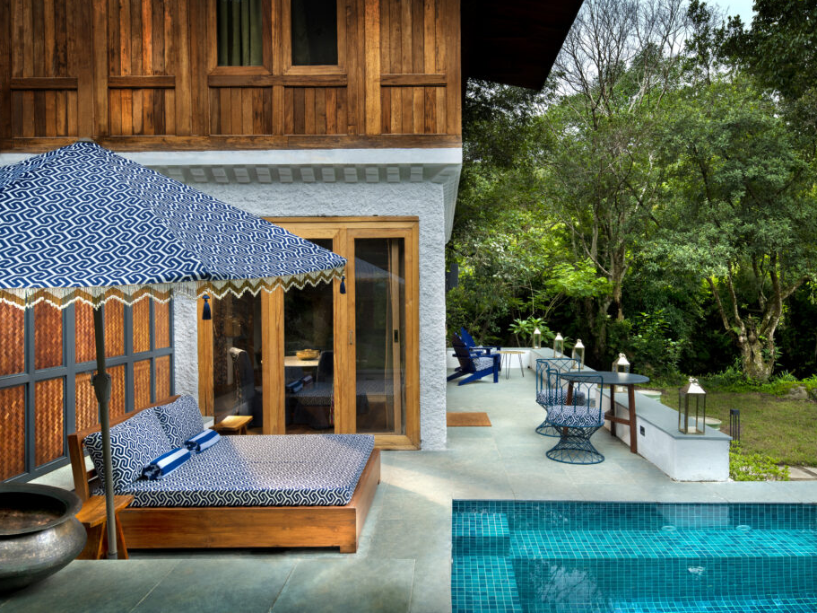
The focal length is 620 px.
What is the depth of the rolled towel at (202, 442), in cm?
494.5
